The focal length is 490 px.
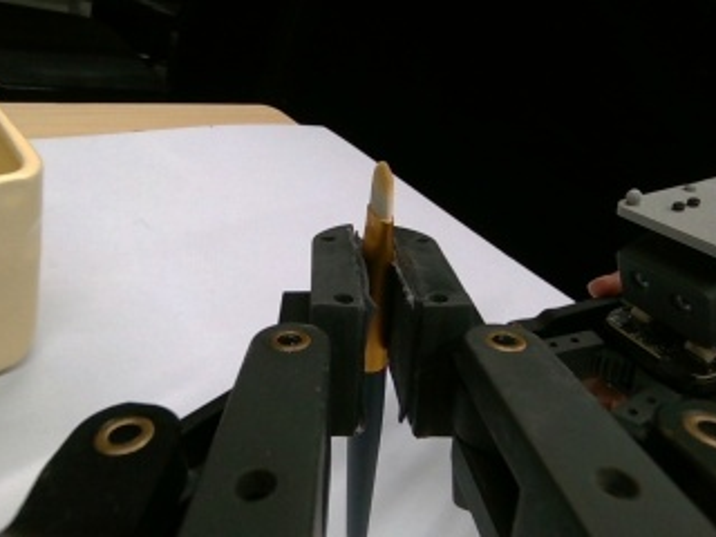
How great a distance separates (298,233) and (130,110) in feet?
0.850

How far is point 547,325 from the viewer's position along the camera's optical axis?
0.735ft

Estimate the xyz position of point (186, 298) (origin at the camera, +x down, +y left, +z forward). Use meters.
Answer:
(0.019, 0.110, 0.307)

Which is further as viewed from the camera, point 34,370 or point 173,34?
point 173,34

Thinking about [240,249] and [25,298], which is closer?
[25,298]

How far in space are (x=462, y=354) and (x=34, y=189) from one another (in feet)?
0.567

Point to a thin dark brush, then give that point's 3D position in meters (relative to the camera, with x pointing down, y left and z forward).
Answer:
[379,240], at (-0.006, -0.004, 0.102)

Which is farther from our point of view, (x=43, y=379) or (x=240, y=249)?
(x=240, y=249)

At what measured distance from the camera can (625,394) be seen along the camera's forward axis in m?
0.211

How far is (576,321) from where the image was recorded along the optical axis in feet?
0.739

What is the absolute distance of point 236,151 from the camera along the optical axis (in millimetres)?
495

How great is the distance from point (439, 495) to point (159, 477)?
0.818ft

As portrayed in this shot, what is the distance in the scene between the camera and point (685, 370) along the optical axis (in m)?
0.185

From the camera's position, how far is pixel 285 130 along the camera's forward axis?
0.586 metres

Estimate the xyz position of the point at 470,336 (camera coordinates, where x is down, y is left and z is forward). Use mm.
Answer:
(11, -17, 76)

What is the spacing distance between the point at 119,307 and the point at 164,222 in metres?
0.098

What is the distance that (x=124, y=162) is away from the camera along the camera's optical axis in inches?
15.66

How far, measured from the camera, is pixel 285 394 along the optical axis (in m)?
0.062
